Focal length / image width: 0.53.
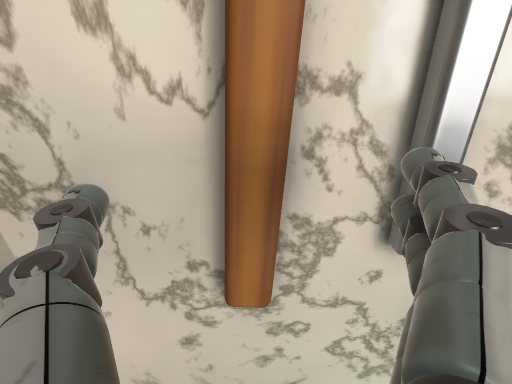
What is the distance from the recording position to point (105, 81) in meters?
0.170

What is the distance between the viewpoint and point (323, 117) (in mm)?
182

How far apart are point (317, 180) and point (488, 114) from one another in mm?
117

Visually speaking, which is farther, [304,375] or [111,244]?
[304,375]

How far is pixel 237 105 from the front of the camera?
15.4 centimetres

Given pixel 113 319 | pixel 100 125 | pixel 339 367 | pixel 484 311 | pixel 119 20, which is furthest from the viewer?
pixel 339 367

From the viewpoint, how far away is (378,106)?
0.586 ft

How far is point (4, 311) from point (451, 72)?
20.8 cm

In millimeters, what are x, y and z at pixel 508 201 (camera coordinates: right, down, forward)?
(194, 7, 213)

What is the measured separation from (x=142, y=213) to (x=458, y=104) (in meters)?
0.221

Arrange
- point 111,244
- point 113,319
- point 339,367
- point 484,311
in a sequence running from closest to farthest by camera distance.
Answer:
point 484,311 → point 111,244 → point 113,319 → point 339,367

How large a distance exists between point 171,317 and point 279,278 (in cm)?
11.5

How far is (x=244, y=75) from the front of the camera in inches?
5.78

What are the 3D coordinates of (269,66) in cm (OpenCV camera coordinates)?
(0.7, -6.5, 14.5)

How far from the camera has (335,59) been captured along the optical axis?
0.165 meters

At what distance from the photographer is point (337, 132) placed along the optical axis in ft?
0.611

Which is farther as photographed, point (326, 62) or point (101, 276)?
point (101, 276)

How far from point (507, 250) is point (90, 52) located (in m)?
0.206

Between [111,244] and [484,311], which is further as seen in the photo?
[111,244]

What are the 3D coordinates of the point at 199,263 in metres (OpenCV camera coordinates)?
(-0.049, 0.062, 0.240)

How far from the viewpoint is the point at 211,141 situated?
0.618 feet

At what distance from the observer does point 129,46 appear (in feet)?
0.529

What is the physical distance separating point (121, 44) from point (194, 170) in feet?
0.283
